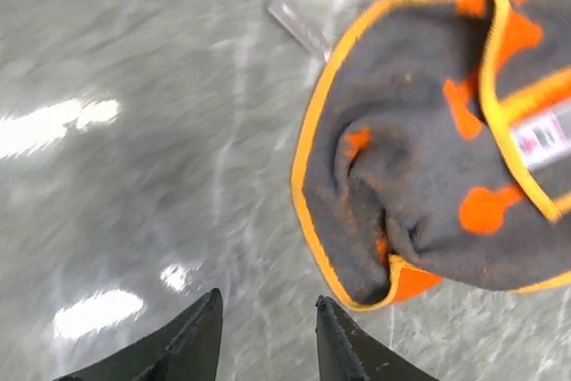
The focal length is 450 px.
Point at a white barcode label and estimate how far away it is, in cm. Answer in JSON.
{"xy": [565, 129], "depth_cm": 28.1}
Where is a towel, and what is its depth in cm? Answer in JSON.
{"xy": [473, 150], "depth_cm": 29.2}
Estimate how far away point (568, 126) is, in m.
0.281
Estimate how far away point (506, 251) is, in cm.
29.7
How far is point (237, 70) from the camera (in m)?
0.260
